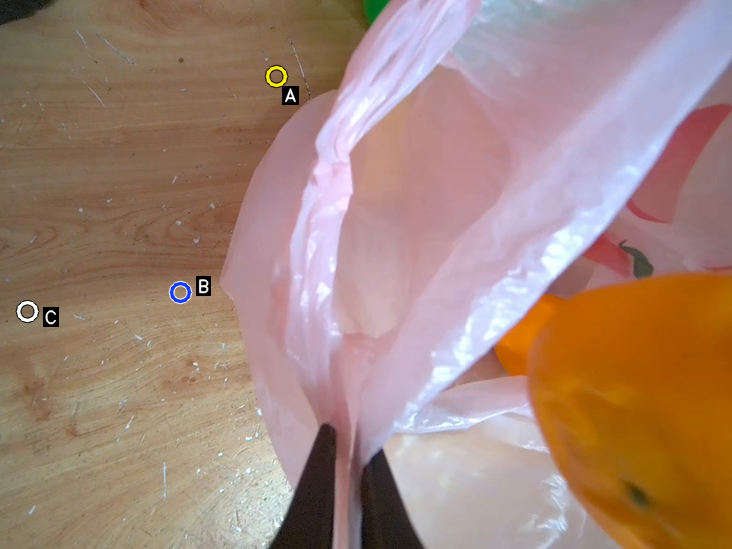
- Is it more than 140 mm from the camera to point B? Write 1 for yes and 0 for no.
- 1
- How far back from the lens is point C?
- 190 mm.
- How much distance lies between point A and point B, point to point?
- 188 mm.
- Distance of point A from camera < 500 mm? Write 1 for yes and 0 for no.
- 1
